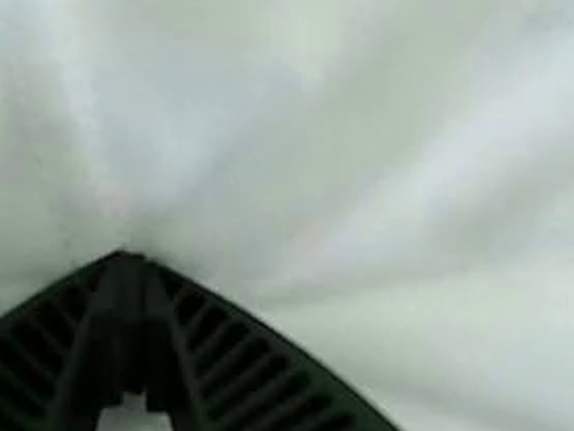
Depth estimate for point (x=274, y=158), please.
It's roughly 120 mm from the lens.

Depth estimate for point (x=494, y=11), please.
It's roughly 117 mm from the lens.

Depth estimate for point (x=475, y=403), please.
It's roughly 135 mm from the lens.

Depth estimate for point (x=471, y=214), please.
It's roughly 126 mm from the lens.

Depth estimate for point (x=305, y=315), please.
It's roughly 129 mm from the lens.

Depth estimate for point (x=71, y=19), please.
It's roughly 113 mm from the lens.

